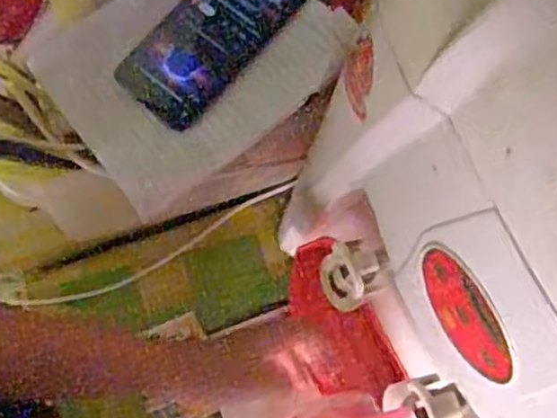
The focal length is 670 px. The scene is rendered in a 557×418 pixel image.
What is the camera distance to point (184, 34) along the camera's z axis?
50.8cm

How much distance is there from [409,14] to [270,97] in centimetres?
19.8

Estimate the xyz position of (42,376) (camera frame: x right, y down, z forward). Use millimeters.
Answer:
(-174, 123, 483)

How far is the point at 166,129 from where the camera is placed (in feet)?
1.64

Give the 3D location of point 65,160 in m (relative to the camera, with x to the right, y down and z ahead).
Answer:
(-0.159, -0.036, 0.479)

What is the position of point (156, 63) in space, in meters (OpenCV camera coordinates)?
(-0.095, -0.114, 0.505)

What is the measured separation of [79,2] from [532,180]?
385mm

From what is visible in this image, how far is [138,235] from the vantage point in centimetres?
70.8

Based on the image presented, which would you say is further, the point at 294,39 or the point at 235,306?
the point at 235,306

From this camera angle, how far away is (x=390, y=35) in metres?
0.31

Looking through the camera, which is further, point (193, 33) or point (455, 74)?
point (193, 33)

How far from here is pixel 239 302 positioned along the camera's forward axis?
68.9cm

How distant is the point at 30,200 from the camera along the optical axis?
663 millimetres

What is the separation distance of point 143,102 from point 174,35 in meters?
0.06

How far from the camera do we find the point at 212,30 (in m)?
0.51

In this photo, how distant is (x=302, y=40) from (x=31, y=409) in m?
0.34

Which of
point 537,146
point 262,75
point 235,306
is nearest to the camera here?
point 537,146

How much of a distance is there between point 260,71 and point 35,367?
277mm

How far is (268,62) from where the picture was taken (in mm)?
502

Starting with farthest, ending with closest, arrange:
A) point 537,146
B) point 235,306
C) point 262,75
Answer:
1. point 235,306
2. point 262,75
3. point 537,146

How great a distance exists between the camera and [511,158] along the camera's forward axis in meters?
0.26

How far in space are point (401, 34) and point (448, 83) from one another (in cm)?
5.3

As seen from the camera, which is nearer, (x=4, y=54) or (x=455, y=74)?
(x=455, y=74)
